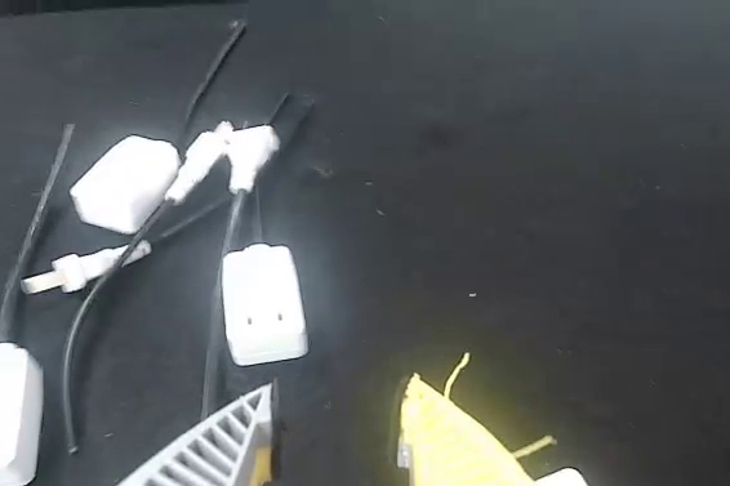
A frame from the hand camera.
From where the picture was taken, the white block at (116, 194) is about 0.27 metres away.
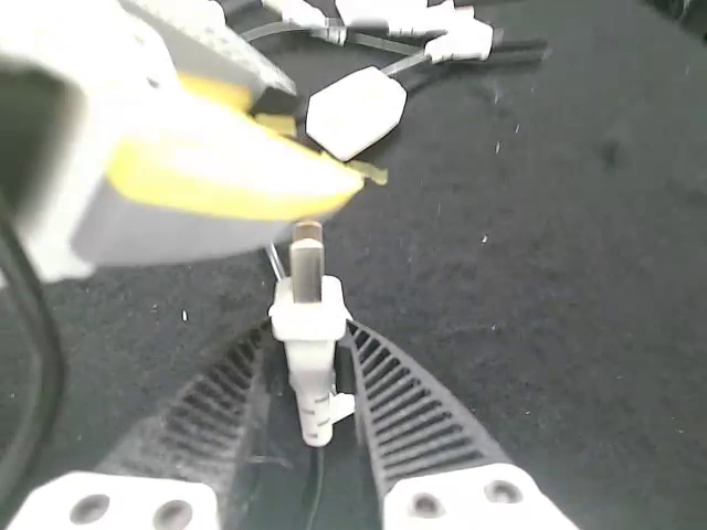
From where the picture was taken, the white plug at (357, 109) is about 0.25 metres away.
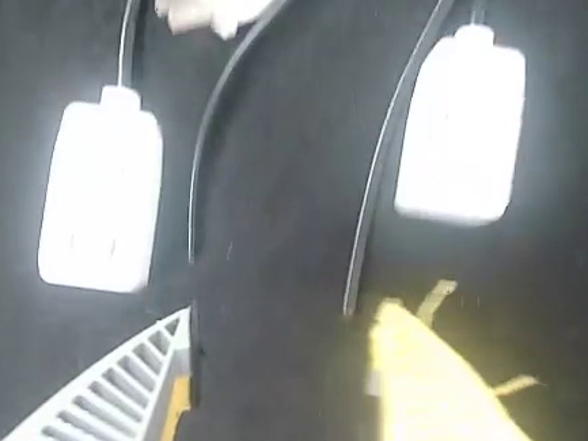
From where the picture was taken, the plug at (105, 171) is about 0.18 metres away.
